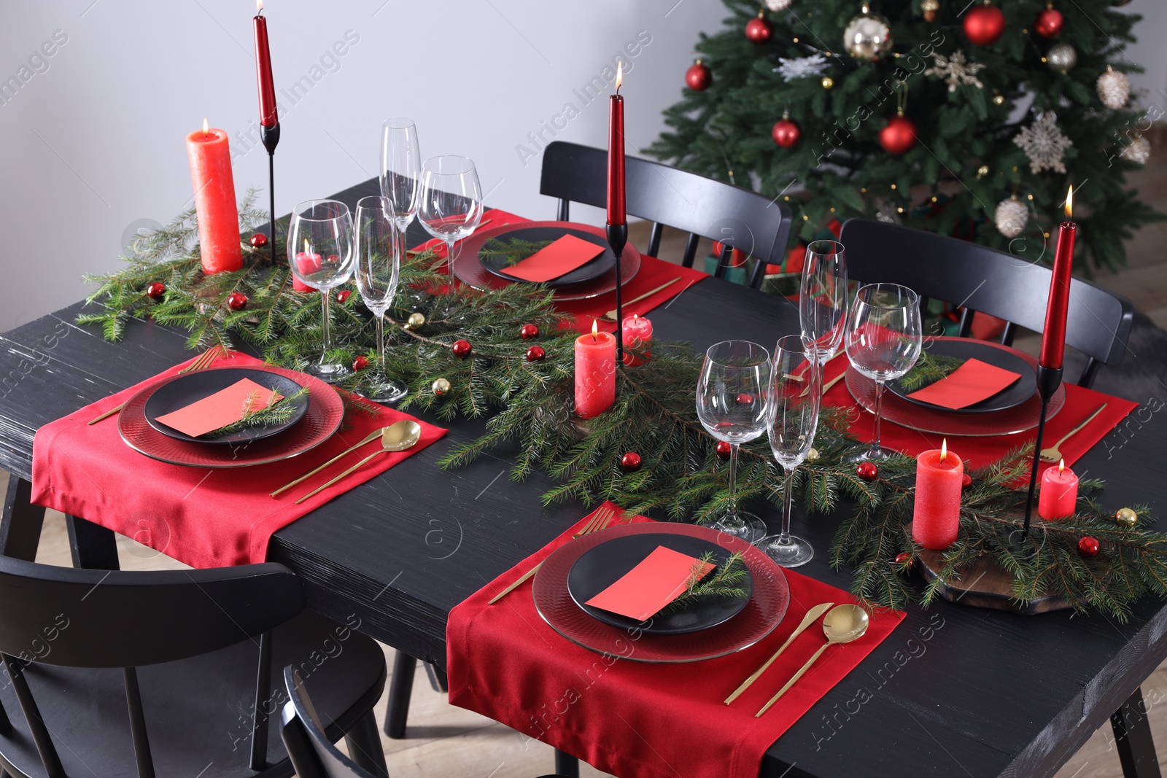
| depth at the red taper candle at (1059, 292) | 1.8m |
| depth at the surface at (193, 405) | 2.2m |
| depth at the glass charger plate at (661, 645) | 1.8m |
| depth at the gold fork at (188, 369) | 2.4m |
